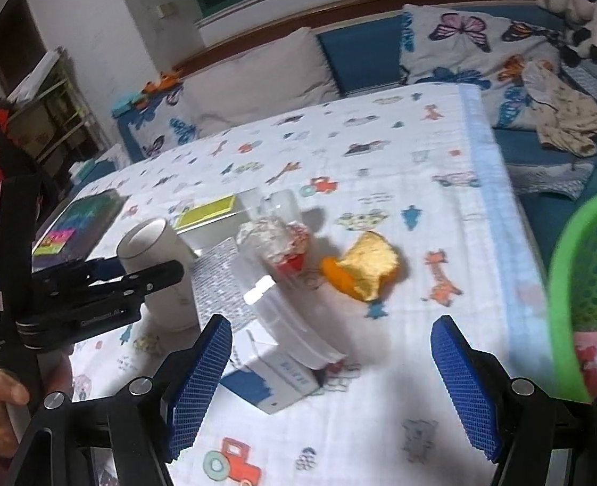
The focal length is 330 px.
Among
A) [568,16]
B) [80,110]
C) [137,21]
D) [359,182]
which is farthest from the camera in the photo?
[80,110]

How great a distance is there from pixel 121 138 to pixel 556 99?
2160 mm

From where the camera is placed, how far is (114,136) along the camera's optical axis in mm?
1791

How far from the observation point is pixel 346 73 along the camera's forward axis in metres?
1.126

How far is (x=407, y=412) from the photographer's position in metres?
0.166

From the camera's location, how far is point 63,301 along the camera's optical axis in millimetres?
162

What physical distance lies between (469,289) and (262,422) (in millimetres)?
168

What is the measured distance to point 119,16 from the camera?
1235 millimetres

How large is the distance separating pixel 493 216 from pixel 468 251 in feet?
0.149

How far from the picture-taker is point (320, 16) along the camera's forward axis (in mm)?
1251

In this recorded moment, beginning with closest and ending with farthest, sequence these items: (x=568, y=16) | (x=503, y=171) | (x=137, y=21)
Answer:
(x=503, y=171) < (x=568, y=16) < (x=137, y=21)

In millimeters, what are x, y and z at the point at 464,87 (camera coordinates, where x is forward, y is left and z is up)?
(429, -259, 248)

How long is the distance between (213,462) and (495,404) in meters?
0.192

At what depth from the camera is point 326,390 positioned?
19.6 cm

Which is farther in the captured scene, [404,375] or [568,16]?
[568,16]

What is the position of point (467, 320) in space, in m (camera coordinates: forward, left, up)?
(0.191, -0.110, -0.052)

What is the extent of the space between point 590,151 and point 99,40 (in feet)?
7.365

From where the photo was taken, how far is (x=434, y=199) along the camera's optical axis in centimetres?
28.2

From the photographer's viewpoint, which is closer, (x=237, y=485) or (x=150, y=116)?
(x=237, y=485)

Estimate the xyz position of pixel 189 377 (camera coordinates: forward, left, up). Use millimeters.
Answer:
(84, 31, -38)

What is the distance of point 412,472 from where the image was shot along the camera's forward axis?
139 mm

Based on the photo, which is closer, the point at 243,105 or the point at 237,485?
the point at 237,485

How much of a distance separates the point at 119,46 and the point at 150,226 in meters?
1.754
